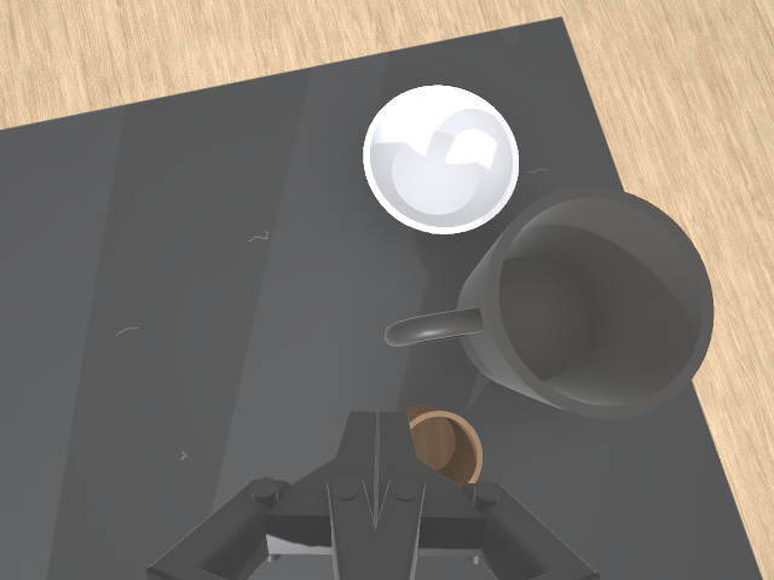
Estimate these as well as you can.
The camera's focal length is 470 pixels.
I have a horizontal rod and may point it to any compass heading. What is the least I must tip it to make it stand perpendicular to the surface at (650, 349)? 4°
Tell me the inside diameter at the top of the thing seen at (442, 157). 7 centimetres
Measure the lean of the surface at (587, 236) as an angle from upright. 4°
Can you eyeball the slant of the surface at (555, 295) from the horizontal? 0°
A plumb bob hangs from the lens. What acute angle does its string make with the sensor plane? 80°
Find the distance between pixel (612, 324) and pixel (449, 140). 13 centimetres
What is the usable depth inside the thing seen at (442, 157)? 2 centimetres
